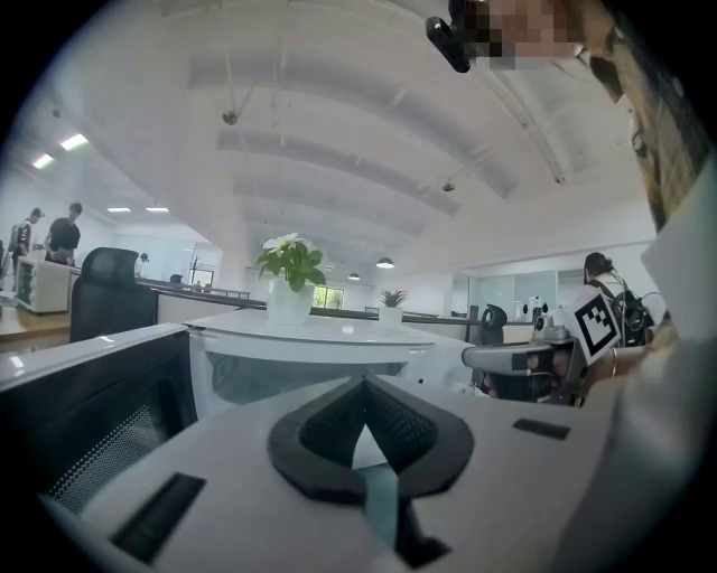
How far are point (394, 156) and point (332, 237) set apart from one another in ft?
9.90

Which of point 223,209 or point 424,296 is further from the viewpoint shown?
point 424,296

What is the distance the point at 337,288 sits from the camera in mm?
5842

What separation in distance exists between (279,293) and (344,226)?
465.6cm

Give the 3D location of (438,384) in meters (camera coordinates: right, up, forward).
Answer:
(0.123, -0.153, 0.231)

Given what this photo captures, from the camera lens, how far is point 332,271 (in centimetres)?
599.5

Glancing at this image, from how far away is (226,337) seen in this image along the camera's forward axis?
0.532 feet

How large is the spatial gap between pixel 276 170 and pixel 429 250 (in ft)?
13.97

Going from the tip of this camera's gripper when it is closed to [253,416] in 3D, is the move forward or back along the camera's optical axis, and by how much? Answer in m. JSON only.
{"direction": "back", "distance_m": 0.060}

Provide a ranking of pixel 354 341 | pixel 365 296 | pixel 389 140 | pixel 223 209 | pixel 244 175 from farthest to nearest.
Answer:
pixel 365 296 > pixel 223 209 > pixel 244 175 > pixel 389 140 > pixel 354 341

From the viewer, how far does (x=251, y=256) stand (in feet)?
16.07

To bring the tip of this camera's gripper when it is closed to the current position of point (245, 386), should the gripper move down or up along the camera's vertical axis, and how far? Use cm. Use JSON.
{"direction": "down", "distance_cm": 18.6}

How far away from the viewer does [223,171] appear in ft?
8.45

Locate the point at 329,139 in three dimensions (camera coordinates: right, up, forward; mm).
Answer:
(-516, 2532, 2310)

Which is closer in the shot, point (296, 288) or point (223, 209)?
point (296, 288)

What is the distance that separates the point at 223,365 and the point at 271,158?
383.3 centimetres

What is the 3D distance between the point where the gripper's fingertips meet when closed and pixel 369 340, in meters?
0.12

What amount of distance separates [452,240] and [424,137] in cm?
270.3

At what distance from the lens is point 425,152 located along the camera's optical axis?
2.32 meters

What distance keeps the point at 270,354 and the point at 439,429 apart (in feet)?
0.63

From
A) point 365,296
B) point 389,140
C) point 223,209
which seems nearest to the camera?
point 389,140

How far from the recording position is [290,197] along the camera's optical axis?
11.714 feet

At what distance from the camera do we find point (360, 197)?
3.62 meters

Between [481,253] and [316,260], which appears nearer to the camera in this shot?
[316,260]

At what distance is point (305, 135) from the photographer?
7.341 feet

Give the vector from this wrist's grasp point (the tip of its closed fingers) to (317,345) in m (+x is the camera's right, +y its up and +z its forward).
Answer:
(-0.060, -0.017, 0.087)

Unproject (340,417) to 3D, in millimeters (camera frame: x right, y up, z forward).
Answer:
(-10, -65, 72)
